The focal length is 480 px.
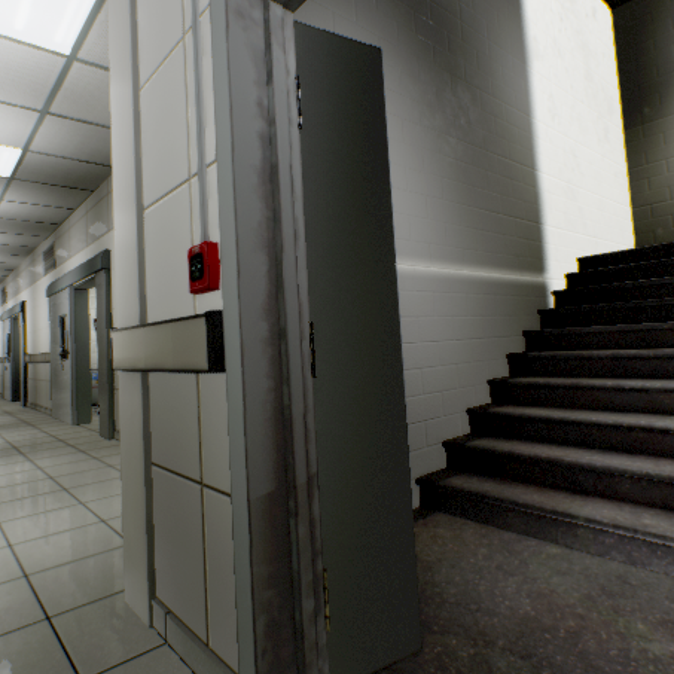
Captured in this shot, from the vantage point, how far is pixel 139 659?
164cm

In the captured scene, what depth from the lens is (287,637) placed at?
4.44 ft

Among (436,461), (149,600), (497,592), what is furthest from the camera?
(436,461)

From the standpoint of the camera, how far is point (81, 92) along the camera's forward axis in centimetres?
384

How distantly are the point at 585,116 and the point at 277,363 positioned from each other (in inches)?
218

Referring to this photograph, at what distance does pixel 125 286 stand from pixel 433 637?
1760 millimetres

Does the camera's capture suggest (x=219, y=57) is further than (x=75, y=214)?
No

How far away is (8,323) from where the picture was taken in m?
11.8

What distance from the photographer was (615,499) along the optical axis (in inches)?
99.6

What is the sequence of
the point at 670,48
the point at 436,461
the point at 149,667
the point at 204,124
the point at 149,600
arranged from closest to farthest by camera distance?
the point at 204,124 < the point at 149,667 < the point at 149,600 < the point at 436,461 < the point at 670,48

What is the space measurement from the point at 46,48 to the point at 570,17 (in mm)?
5289

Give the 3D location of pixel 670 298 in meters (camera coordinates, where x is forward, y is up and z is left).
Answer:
(3.57, 0.29, -2.38)

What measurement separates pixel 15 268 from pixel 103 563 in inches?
450

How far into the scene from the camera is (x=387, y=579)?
5.23ft

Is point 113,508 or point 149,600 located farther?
point 113,508

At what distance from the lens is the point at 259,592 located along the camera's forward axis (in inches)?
51.1

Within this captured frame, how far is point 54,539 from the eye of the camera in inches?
106

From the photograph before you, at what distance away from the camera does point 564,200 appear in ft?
15.8

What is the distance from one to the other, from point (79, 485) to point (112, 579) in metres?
1.89

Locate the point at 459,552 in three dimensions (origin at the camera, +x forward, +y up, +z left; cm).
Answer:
(238, -102, -57)

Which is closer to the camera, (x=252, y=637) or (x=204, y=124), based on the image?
(x=252, y=637)

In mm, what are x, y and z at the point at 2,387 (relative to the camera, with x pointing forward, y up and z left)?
(13270, -1431, 9707)

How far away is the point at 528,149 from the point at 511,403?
2381mm
